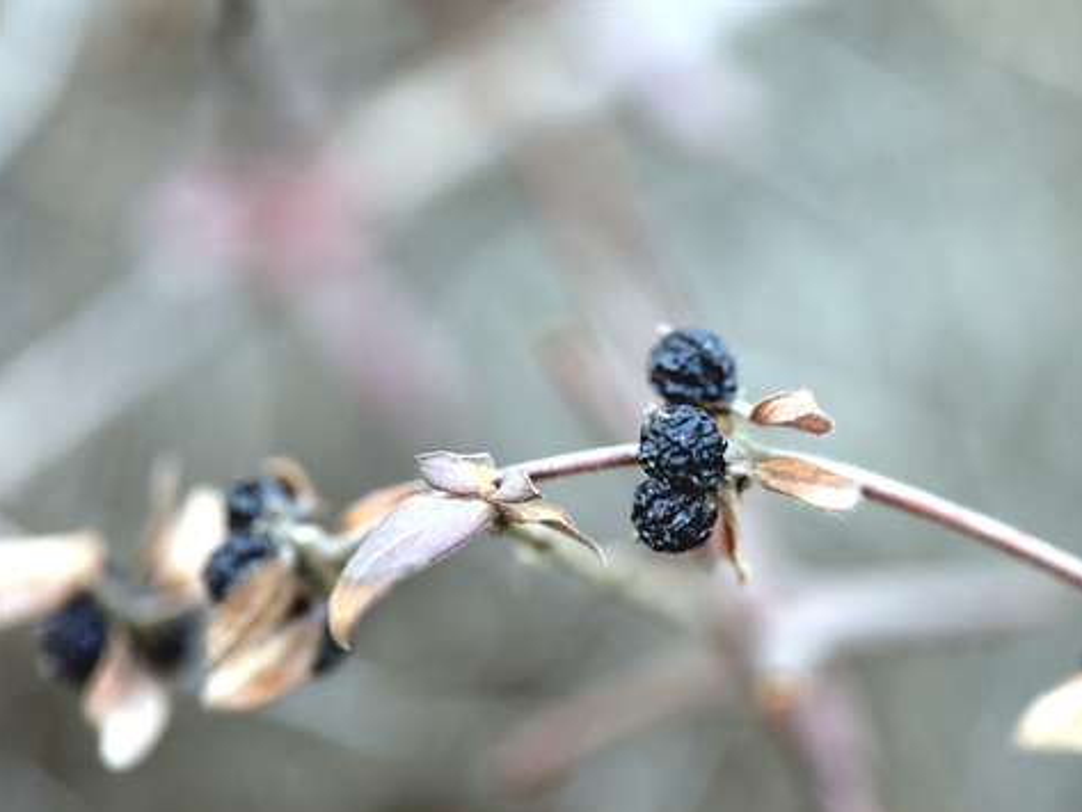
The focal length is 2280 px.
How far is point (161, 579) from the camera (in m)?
0.179
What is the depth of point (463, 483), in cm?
14.3
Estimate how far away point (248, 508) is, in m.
0.161
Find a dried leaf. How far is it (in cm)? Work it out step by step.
Location: (403, 552)
Endpoints: (332, 609), (483, 502)
Apparent span = √((483 − 332)² + (609 − 502)²) = 185 px
Actual span ≈ 1.1 cm
Distance = focal length × actual span / apparent span = 2280 × 1.1 / 185 = 13.6 cm
